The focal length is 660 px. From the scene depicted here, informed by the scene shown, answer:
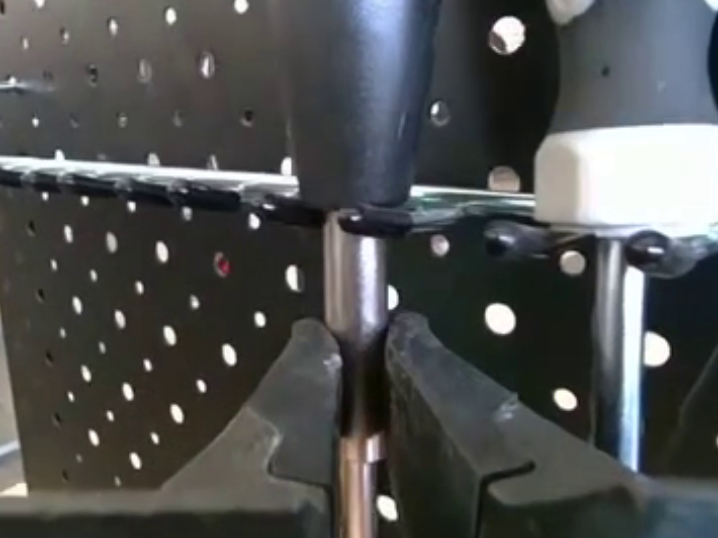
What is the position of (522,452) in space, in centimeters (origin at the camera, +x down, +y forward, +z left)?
(1.8, 6.7, -1.6)

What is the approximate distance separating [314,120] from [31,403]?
21.5cm

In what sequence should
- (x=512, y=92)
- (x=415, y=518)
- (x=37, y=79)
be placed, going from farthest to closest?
1. (x=37, y=79)
2. (x=512, y=92)
3. (x=415, y=518)

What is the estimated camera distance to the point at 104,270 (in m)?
0.196

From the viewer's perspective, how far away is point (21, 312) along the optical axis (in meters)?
0.238

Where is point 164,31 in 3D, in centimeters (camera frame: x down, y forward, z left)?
(-6.0, 15.9, 4.9)

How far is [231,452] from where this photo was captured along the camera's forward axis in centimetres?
6.4

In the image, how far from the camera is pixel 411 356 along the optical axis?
3.62 inches

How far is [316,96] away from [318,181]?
12 millimetres

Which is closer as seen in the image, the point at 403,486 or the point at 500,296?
the point at 403,486

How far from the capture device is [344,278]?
98 mm

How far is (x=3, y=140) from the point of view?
211mm

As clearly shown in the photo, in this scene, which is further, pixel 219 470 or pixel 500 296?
pixel 500 296

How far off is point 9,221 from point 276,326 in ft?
0.440

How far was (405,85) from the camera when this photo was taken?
0.091 m

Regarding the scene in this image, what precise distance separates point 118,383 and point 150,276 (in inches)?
1.78

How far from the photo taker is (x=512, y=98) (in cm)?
11.3
